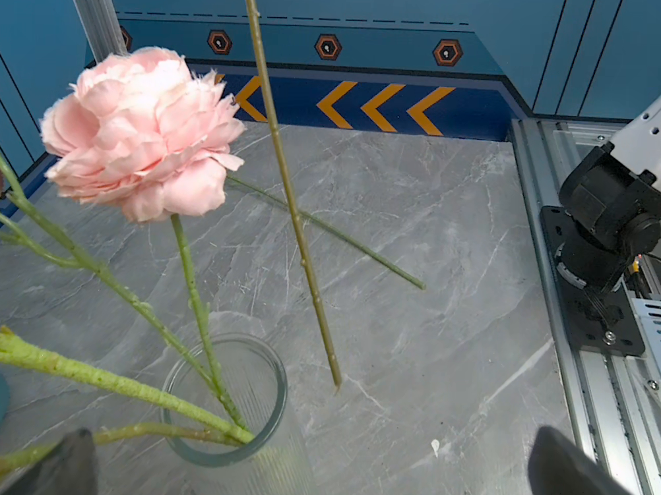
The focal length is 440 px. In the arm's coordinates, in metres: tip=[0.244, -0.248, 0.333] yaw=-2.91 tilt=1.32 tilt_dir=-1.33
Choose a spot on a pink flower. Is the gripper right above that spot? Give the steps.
Pink flower: at (143, 130)
Going straight down, the gripper lands: below the image
Offset right in the image ≈ -0.063 m
Offset up in the image ≈ 0.108 m
Image right, in the arm's axes = (cos(yaw), sin(yaw)) = (cos(-2.91), sin(-2.91)) = (-0.973, -0.230)
Image up, in the arm's axes = (-sin(yaw), cos(yaw)) = (0.230, -0.973)
Move = offset right * image right + offset up * image up = -0.063 * (-0.973, -0.230) + 0.108 * (0.230, -0.973) = (0.086, -0.091) m
Goal = tip + move = (0.244, -0.248) + (0.086, -0.091) = (0.330, -0.339) m
Distance to move = sqrt(0.086^2 + (-0.091)^2) = 0.125 m
Lined up (within 0.02 m)? 0.125 >= 0.02, so no
